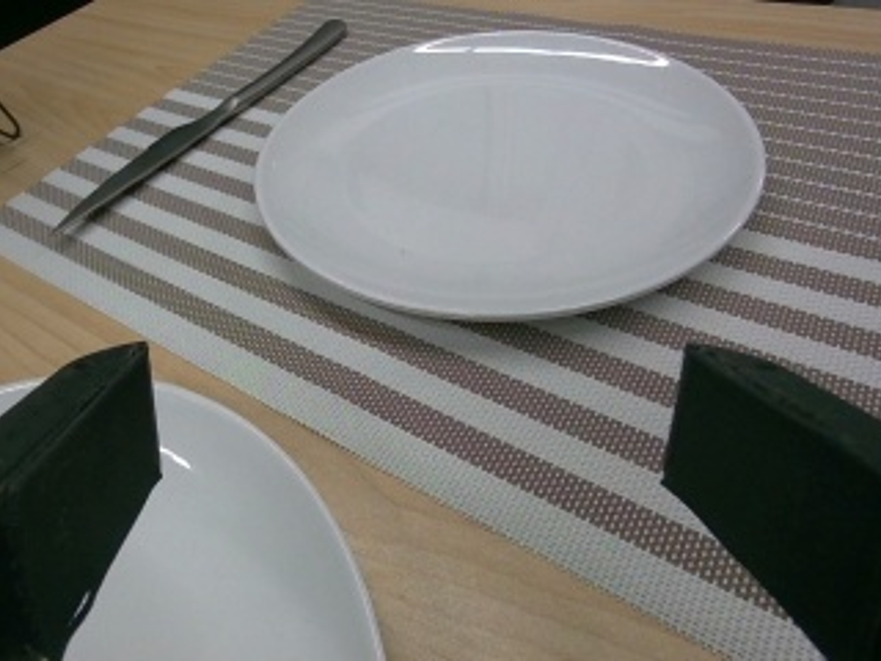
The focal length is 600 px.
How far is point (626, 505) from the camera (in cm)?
16.1
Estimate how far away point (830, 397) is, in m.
0.068
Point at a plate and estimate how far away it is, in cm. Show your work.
Pixel: (507, 174)
Opposite edges: (257, 176), (763, 176)
Size in the image = 763 - 257 = 506 px
Real size ≈ 19.4 cm
Distance from the camera = focal length × real size / size in the image = 600 × 19.4 / 506 = 23.0 cm
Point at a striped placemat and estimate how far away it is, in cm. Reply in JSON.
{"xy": [507, 414], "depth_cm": 18.4}
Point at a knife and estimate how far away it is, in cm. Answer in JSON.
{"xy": [169, 147], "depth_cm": 30.9}
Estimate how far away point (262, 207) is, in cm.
24.1
